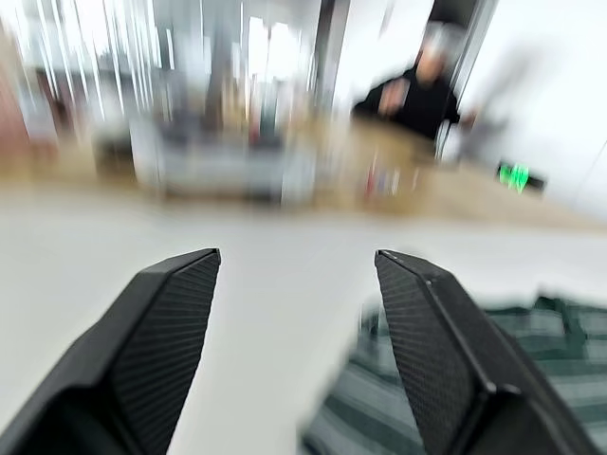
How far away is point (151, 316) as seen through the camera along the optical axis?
0.198ft

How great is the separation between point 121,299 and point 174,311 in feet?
0.038

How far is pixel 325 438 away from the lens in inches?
7.70

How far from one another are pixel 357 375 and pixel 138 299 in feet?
0.724

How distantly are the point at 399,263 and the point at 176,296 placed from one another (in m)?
0.059

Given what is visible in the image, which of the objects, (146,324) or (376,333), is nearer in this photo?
(146,324)

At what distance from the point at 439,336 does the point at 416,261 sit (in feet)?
0.084

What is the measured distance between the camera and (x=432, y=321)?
2.43 inches

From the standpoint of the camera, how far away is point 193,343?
0.267ft

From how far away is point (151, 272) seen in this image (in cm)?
7.1

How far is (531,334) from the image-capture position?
1.022 feet

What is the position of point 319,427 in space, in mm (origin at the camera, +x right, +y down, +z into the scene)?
(10, 129, 202)

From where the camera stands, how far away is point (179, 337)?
7.3 cm

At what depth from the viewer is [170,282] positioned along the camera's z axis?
0.221ft

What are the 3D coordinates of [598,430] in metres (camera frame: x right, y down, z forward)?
(0.229, 0.146, 0.216)

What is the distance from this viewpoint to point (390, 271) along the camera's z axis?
88mm

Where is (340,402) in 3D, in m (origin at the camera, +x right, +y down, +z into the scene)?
(0.026, 0.121, 0.220)

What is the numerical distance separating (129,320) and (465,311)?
0.069m

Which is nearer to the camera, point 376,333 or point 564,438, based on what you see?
point 564,438
